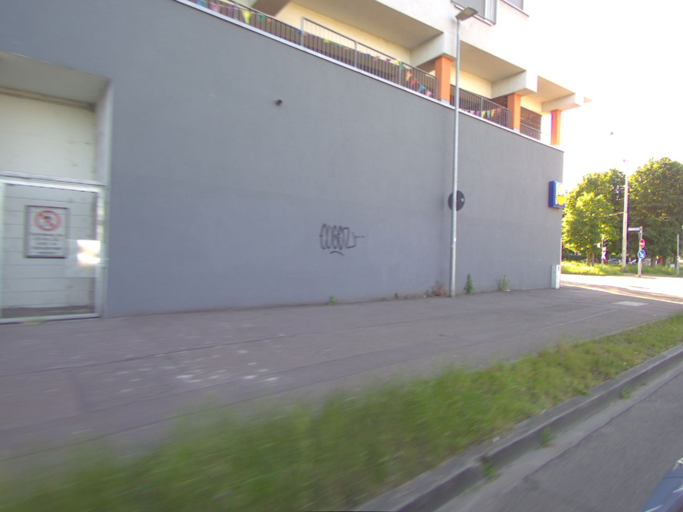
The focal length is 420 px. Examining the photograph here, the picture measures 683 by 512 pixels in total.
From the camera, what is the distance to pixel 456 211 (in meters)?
13.0

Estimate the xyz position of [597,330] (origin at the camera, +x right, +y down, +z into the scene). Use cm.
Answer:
(462, 129, 754)

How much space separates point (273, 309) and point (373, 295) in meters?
3.32

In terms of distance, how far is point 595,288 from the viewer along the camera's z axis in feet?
53.2

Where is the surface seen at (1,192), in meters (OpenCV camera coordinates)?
(-6.20, -1.11, 7.88)

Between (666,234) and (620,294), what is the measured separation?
4346 cm

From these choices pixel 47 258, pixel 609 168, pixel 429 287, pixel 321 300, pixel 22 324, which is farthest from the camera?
pixel 609 168

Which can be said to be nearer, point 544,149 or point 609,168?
point 544,149

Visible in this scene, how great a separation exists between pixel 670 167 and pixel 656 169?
226 centimetres

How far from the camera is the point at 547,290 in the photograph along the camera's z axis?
577 inches

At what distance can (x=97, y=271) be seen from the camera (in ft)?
23.9

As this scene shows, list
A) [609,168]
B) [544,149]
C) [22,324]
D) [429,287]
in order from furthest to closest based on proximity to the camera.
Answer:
[609,168]
[544,149]
[429,287]
[22,324]

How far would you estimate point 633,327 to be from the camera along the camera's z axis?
7971 mm

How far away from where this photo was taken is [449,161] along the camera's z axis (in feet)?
41.9

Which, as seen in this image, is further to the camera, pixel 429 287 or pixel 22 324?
pixel 429 287

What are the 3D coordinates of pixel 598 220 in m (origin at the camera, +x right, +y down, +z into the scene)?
(27.80, -3.72, 45.13)

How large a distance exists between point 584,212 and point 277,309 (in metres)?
47.6

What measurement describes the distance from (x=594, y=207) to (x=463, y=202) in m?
41.1

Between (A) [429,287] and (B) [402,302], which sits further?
(A) [429,287]

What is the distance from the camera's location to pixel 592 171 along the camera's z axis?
5378cm

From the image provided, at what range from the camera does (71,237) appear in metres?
8.40

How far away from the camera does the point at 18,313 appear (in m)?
6.92

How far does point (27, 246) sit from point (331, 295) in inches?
238
